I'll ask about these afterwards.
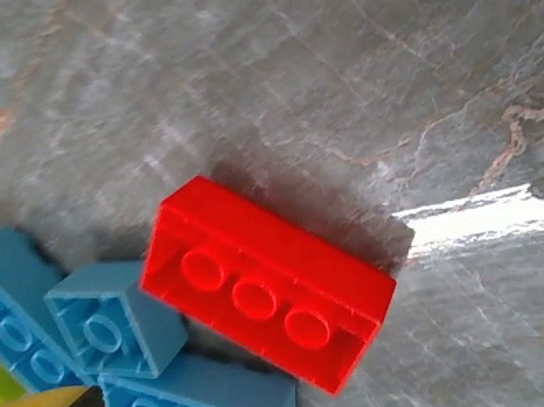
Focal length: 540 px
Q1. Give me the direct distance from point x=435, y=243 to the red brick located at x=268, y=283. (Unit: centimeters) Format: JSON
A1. {"estimate_cm": 5}

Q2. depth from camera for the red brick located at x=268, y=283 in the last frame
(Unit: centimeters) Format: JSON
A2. {"estimate_cm": 14}

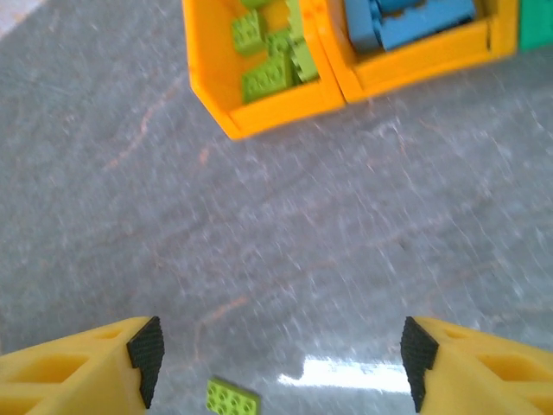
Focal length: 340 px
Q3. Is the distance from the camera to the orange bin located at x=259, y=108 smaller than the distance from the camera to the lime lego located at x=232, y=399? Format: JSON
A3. {"estimate": true}

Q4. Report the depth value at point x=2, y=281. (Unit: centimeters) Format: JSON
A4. {"estimate_cm": 62}

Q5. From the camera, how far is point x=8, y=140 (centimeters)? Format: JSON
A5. {"estimate_cm": 62}

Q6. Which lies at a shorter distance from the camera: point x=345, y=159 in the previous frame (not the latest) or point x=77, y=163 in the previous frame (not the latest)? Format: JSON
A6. {"estimate": "point x=345, y=159 in the previous frame (not the latest)"}

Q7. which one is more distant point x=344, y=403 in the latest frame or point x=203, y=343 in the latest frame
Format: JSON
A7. {"estimate": "point x=203, y=343 in the latest frame"}

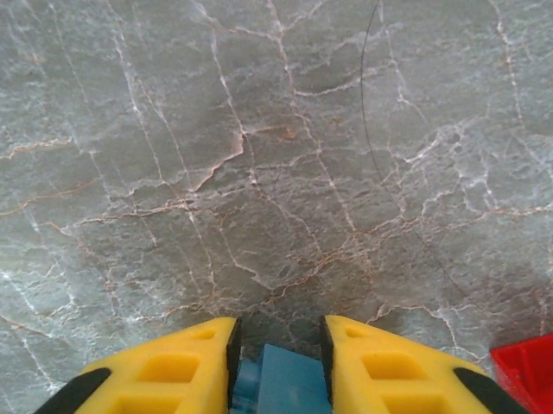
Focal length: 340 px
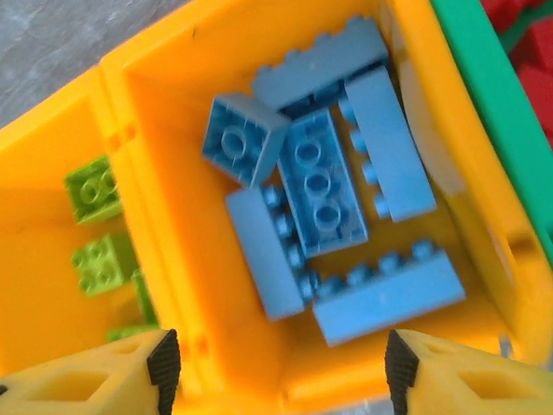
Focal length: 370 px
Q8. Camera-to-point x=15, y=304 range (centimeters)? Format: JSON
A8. {"estimate_cm": 19}

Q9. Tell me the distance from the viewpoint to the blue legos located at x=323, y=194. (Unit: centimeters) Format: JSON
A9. {"estimate_cm": 18}

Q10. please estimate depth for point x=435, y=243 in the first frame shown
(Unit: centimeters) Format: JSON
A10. {"estimate_cm": 14}

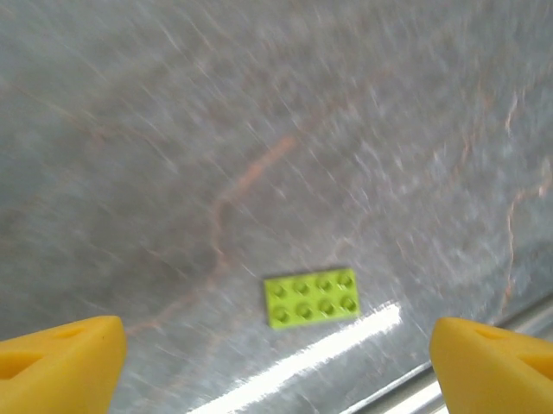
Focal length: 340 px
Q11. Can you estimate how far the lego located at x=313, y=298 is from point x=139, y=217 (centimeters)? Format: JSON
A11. {"estimate_cm": 13}

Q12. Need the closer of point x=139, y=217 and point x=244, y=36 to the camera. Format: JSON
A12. {"estimate": "point x=139, y=217"}

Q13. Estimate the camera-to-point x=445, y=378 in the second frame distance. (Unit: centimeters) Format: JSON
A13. {"estimate_cm": 7}

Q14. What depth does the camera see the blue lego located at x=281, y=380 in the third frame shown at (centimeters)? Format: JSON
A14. {"estimate_cm": 9}

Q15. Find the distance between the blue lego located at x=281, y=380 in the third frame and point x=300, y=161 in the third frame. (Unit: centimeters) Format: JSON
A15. {"estimate_cm": 6}

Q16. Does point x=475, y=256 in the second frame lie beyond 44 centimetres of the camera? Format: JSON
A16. {"estimate": false}

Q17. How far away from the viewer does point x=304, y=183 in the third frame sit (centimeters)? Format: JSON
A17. {"estimate_cm": 8}

